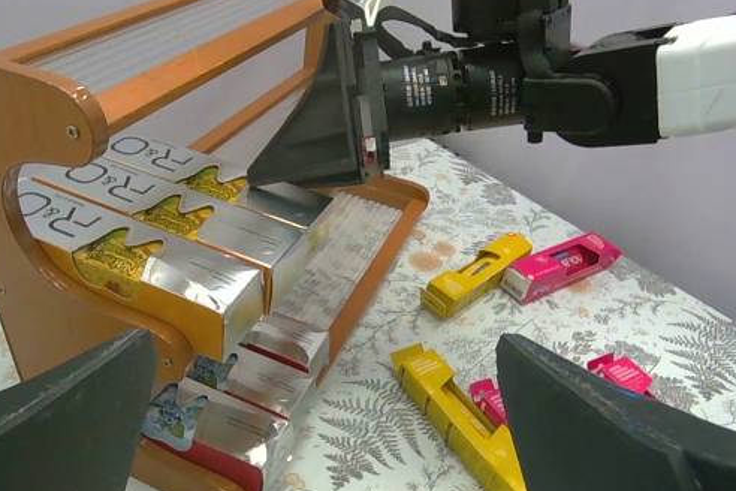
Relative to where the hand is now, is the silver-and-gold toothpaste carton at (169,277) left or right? left
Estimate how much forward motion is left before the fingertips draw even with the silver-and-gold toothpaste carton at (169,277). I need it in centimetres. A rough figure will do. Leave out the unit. 13
